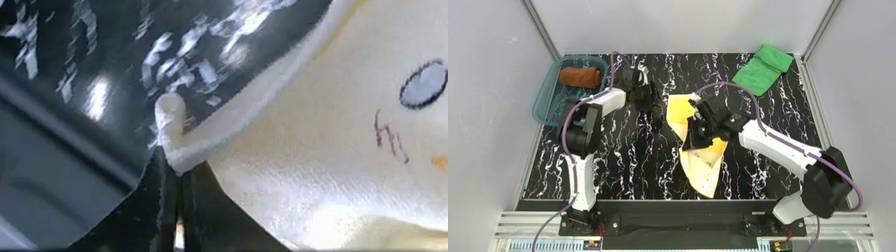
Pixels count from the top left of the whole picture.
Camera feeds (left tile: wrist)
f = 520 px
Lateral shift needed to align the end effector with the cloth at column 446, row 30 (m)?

right 0.107

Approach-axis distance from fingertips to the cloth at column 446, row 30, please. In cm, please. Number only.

7.0

